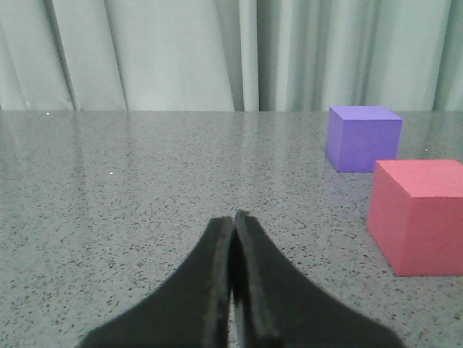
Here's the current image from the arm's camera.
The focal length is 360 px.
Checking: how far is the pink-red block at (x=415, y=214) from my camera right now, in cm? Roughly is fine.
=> Approx. 22 centimetres.
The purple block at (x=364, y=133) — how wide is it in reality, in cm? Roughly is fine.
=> Approx. 8 centimetres.
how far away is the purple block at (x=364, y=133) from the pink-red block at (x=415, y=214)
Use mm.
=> Approx. 167 millimetres.
